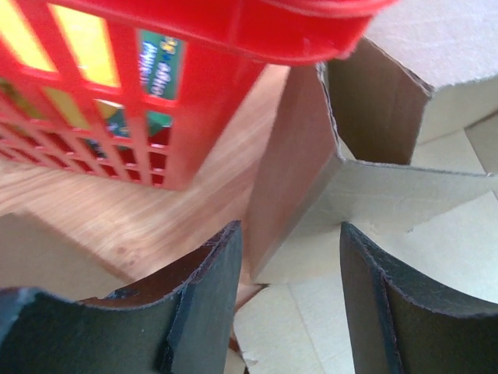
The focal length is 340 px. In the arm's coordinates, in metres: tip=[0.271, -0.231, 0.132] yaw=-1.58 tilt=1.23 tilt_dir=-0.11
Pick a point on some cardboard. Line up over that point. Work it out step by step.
Cardboard: pixel (15, 253)
Spot straight below the gripper: (290, 229)
Offset right in the picture ≈ -0.135 m
Offset up in the picture ≈ -0.007 m
Picture right, in the arm's axes = (cos(yaw), sin(yaw)) = (cos(-1.58), sin(-1.58)) = (-0.009, -1.000)
Picture up, in the arm's axes = (-sin(yaw), cos(yaw)) = (1.000, -0.009)
Move = offset right · picture right + offset up · picture up = -0.135 · (-0.009, -1.000) + (-0.007) · (1.000, -0.009) = (-0.006, 0.135) m
Target = tip + move = (0.271, -0.231) + (-0.006, 0.135) = (0.265, -0.096) m
Length of the move = √((-0.006)² + 0.135²) = 0.135 m
Lined up to begin with (within 0.02 m)? 0.135 ≥ 0.02, so no
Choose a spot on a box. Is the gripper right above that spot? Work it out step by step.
Box: pixel (471, 231)
Spot straight below the gripper: (290, 229)
Offset right in the picture ≈ 0.225 m
Offset up in the picture ≈ 0.038 m
Picture right, in the arm's axes = (cos(yaw), sin(yaw)) = (cos(-1.58), sin(-1.58)) = (-0.009, -1.000)
Picture up, in the arm's axes = (-sin(yaw), cos(yaw)) = (1.000, -0.009)
Move = offset right · picture right + offset up · picture up = 0.225 · (-0.009, -1.000) + 0.038 · (1.000, -0.009) = (0.036, -0.225) m
Target = tip + move = (0.271, -0.231) + (0.036, -0.225) = (0.307, -0.456) m
Length of the move = √(0.036² + (-0.225)²) = 0.228 m
Lined up (within 0.02 m)? 0.228 ≥ 0.02, so no
